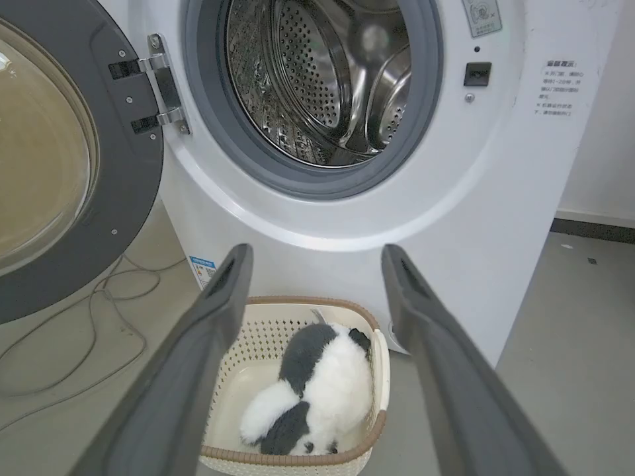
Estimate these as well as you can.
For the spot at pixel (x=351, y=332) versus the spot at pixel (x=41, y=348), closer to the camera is the spot at pixel (x=351, y=332).
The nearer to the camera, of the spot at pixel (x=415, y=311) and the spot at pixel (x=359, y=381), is the spot at pixel (x=415, y=311).
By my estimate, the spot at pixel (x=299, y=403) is 0.434 meters from the camera.
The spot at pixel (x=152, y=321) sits 0.745 meters from the camera.
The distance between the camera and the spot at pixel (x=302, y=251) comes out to 0.529 meters.
